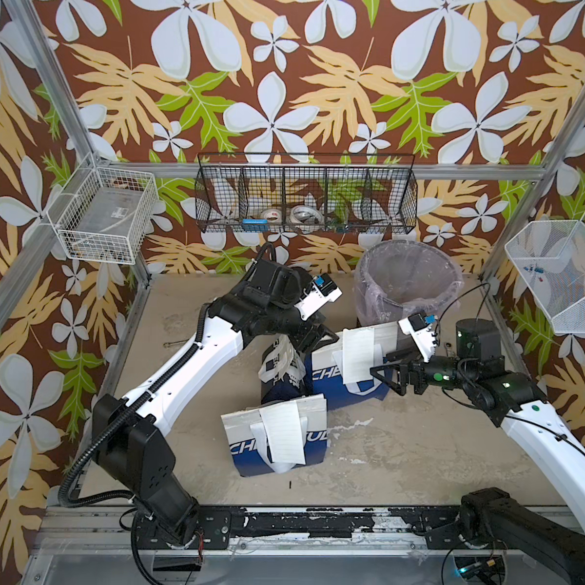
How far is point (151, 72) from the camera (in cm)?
78.7
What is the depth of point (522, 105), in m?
0.843
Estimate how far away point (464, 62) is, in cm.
77.7
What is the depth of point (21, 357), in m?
0.705
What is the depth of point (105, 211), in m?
0.876
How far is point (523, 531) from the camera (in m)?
0.558
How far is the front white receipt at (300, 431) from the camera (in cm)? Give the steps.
Physical span ≈ 12.7 cm
Opposite edges: (296, 399), (305, 463)
Span in pixels = √((305 − 296)² + (463 − 399)²) = 65 px
Focal length ≈ 360 px
Distance from the camera = focal length × physical span / span in pixels = 360 × 12.7 / 65 = 70.3 cm
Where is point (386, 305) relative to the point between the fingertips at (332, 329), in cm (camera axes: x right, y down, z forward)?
12.7, -5.2, 5.1
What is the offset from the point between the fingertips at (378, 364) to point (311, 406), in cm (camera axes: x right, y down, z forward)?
-14.1, 6.9, -6.6
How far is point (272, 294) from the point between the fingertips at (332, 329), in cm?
19.4
